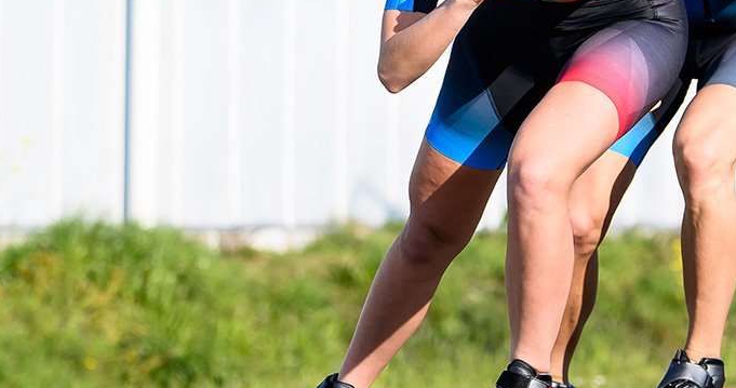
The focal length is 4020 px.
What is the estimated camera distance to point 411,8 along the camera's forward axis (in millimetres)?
10708

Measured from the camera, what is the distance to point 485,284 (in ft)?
98.8

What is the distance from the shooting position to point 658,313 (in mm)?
31245

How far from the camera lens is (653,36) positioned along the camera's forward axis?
11.4m

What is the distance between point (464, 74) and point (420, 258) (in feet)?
1.83

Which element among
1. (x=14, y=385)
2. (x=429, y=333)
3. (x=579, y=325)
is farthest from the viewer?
(x=429, y=333)

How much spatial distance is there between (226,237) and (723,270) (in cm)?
1821

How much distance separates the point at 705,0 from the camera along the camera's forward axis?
42.5 ft

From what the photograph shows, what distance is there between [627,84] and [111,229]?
56.1 feet

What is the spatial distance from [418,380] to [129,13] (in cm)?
531

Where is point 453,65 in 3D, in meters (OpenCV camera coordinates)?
(0.25, -0.38, 11.79)

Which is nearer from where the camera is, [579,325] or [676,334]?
[579,325]

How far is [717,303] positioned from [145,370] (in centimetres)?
1280

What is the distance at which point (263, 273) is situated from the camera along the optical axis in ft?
95.0

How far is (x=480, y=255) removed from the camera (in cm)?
3053

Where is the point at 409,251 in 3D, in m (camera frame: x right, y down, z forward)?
(0.12, 0.17, 11.72)

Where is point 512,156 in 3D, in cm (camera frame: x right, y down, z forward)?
(39, -10, 1075)

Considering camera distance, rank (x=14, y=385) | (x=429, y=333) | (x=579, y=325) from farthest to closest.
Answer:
(x=429, y=333) → (x=14, y=385) → (x=579, y=325)

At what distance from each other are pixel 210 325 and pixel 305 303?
1.92 metres

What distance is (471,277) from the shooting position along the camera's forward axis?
98.6 ft

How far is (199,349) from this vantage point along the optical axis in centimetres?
2529
